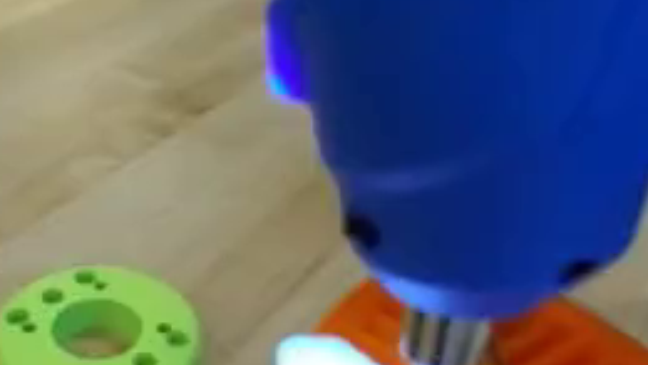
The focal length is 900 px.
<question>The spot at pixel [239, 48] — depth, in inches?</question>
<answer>26 inches.</answer>
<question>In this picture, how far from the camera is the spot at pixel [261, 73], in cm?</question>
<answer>64 centimetres.</answer>
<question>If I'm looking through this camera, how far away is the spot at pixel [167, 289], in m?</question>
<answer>0.40 metres.</answer>
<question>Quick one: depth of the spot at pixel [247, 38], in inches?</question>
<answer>27 inches.</answer>
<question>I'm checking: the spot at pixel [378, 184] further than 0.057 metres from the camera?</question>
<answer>Yep.</answer>
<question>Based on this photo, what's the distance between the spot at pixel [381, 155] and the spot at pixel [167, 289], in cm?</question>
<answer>32 centimetres.</answer>
